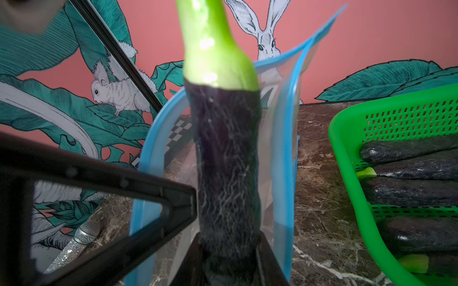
Query: Which way should the dark purple eggplant at (411,234) be pushed to move it toward the nearest side edge of the photo, left or right? Answer in JSON.
Result: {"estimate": "right"}
Query: If I rotate the picture 90 degrees clockwise, is the gripper above or below the dark purple eggplant at (411,234)? Answer in JSON.
Result: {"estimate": "above"}
Query: If a pan meant to centre the green basket at (399,111) went the wrong way, which edge of the view would the green basket at (399,111) drift toward, left or right? Answer in JSON.
Result: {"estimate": "right"}
